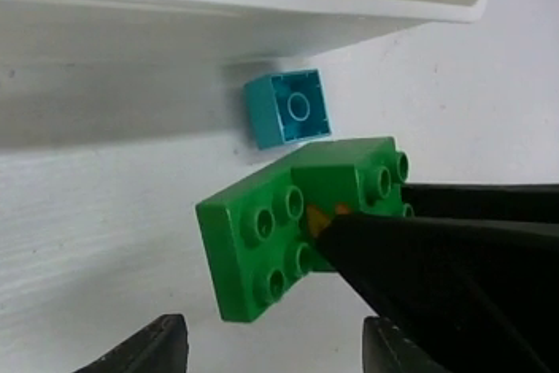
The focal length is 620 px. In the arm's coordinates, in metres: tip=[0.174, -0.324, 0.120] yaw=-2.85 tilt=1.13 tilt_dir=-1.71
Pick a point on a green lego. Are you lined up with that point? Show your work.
Green lego: at (256, 224)
Spot straight below the gripper: (87, 321)
Offset right in the picture ≈ -0.006 m (as if seen from straight overhead; perspective puts the point's pixel right of the landing spot)
Offset up in the picture ≈ 0.025 m
Picture right, in the arm's axes = (cos(yaw), sin(yaw)) = (cos(-2.85), sin(-2.85)) = (-0.958, -0.287)
Picture up, in the arm's axes = (-sin(yaw), cos(yaw)) = (0.287, -0.958)
Move = offset right · picture right + offset up · picture up = -0.006 · (-0.958, -0.287) + 0.025 · (0.287, -0.958) = (0.013, -0.022) m
Target = tip + move = (0.174, -0.324) + (0.013, -0.022) = (0.187, -0.346) m
Distance to move = √(0.013² + (-0.022)²) = 0.026 m
Lined up (within 0.02 m)? 0.026 ≥ 0.02, so no
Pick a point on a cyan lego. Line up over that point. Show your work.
Cyan lego: at (288, 110)
Spot straight below the gripper: (87, 321)
Offset right in the picture ≈ 0.080 m
Offset up in the picture ≈ 0.094 m
Picture right, in the arm's axes = (cos(yaw), sin(yaw)) = (cos(-2.85), sin(-2.85)) = (-0.958, -0.287)
Picture up, in the arm's axes = (-sin(yaw), cos(yaw)) = (0.287, -0.958)
Move = offset right · picture right + offset up · picture up = 0.080 · (-0.958, -0.287) + 0.094 · (0.287, -0.958) = (-0.050, -0.113) m
Target = tip + move = (0.174, -0.324) + (-0.050, -0.113) = (0.124, -0.437) m
Distance to move = √((-0.050)² + (-0.113)²) = 0.124 m
Lined up already (within 0.02 m)? 0.124 ≥ 0.02, so no
